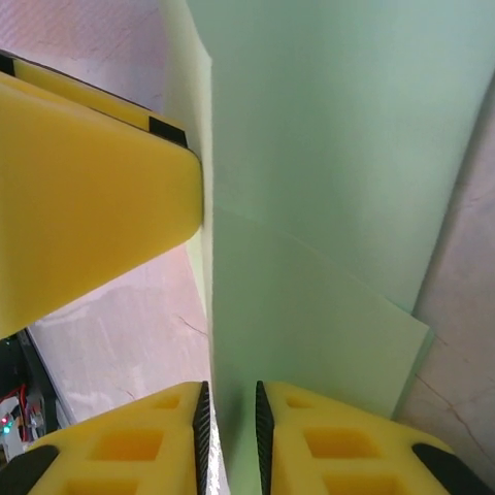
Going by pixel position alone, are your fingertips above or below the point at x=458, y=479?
above

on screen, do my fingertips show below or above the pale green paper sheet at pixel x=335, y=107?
below

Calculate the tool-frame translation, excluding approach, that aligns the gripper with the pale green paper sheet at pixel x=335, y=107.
right 1.8 cm, then up 6.3 cm

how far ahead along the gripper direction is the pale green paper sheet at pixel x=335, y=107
1.0 cm

